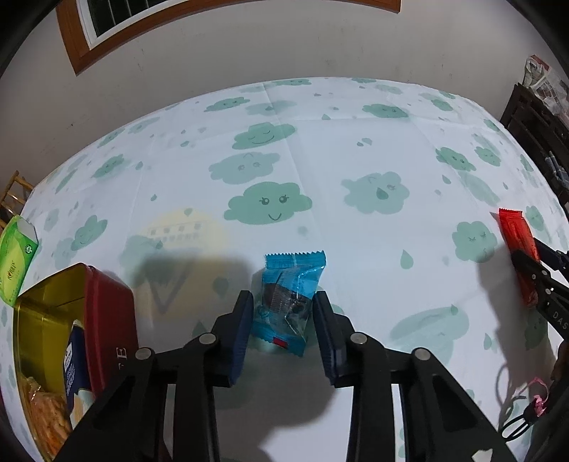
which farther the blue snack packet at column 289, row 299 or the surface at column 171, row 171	surface at column 171, row 171
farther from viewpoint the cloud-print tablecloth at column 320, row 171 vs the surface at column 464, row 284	cloud-print tablecloth at column 320, row 171
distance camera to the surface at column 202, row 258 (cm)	15
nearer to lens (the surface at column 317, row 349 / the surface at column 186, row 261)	surface at column 317, row 349
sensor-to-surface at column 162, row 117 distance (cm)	28
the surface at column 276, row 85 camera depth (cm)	30
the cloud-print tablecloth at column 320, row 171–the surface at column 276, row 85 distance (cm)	23
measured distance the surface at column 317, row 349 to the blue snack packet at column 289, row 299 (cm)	4
